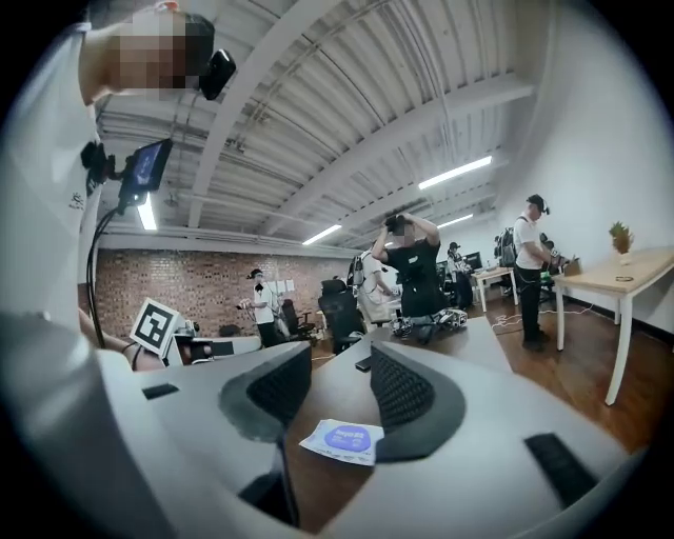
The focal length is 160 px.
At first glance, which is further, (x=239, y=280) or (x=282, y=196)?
(x=239, y=280)

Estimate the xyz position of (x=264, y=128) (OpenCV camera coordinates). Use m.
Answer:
(-0.837, -1.570, 1.397)

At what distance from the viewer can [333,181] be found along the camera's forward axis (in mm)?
2208

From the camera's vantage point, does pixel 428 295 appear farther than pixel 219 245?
No

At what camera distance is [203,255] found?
9.191 feet

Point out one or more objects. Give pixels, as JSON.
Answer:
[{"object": "pack", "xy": [343, 439]}]

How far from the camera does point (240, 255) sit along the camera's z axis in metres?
3.471

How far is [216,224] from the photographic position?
3085 mm

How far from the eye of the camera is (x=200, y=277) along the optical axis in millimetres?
2660

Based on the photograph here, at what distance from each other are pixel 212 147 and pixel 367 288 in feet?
7.917

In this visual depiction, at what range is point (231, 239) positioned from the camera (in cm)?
321.4

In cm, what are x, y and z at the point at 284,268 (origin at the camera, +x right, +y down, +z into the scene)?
(-149.4, 10.6, 435.8)

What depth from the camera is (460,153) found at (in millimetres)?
2061

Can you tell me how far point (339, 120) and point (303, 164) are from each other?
2.805ft

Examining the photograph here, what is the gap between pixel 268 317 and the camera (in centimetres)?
243.7

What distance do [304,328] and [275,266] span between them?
1854mm

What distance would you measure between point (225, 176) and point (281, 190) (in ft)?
3.171

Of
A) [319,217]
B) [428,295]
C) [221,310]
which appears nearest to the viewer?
[428,295]
